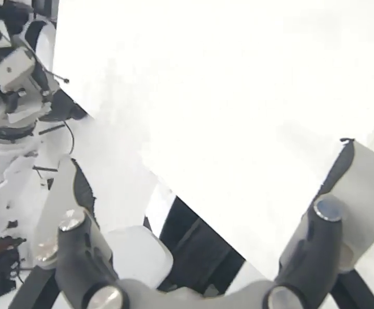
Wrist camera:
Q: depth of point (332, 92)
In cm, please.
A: ~20.1 centimetres
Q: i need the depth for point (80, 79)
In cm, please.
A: ~55.7 centimetres
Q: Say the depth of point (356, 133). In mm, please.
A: ~191 millimetres
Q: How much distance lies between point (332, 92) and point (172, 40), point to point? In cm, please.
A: ~23.9 centimetres
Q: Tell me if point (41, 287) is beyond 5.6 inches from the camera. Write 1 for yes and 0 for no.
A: 0
